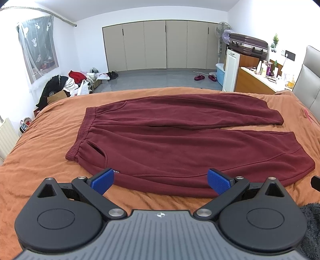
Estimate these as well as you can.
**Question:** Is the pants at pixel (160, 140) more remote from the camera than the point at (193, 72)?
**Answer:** no

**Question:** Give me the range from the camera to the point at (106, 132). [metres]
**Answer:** about 0.522 m

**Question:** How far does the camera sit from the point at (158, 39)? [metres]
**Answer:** about 2.479 m

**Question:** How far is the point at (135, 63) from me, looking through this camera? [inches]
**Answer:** about 111.1 in

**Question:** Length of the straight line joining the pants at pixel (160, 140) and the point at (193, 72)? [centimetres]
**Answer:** about 277.0 cm

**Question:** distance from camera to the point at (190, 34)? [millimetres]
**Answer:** about 2374 mm

